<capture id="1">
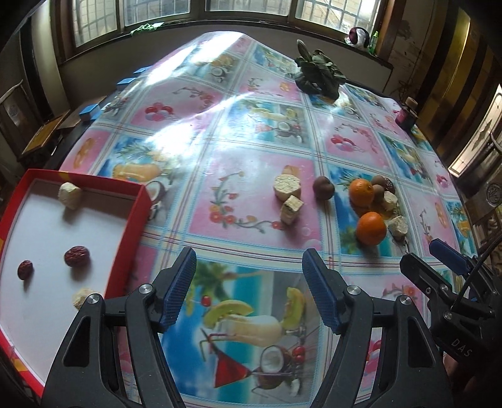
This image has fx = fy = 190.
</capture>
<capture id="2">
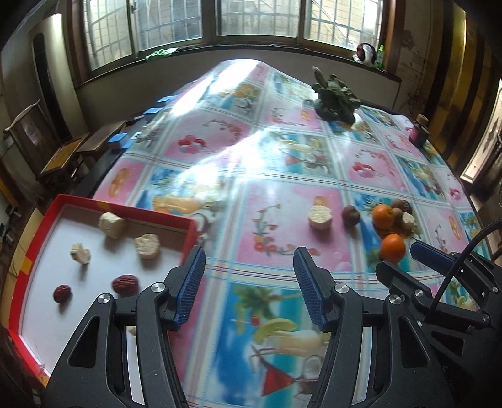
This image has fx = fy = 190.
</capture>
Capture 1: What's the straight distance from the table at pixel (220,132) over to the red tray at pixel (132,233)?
~178 millimeters
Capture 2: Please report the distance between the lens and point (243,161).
~292 millimeters
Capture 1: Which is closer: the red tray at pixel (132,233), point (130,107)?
the red tray at pixel (132,233)
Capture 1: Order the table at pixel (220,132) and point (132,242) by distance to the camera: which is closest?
point (132,242)
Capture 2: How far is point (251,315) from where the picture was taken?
~156 millimeters
